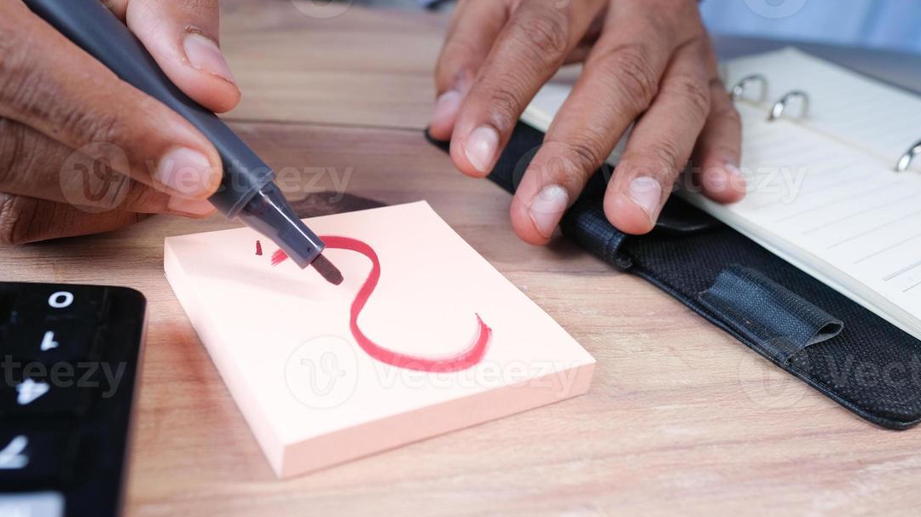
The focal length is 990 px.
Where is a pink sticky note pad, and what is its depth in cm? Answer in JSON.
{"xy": [391, 352], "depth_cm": 19.2}
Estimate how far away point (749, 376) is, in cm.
21.3
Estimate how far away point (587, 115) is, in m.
0.281
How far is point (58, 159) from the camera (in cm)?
20.6
